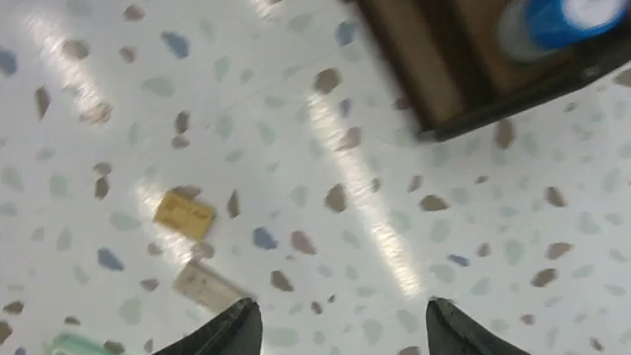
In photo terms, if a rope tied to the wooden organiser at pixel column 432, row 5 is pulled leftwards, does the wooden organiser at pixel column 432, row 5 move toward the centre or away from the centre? Toward the centre.
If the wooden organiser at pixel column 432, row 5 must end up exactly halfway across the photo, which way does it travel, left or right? Left.
